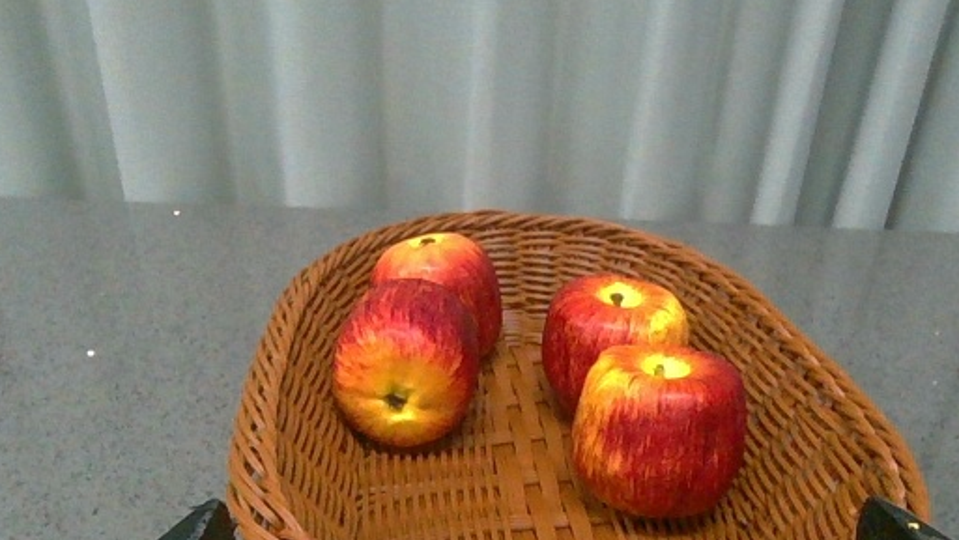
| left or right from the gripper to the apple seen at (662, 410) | right |
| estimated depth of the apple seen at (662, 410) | 27.1 cm |
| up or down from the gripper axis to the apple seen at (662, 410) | down |
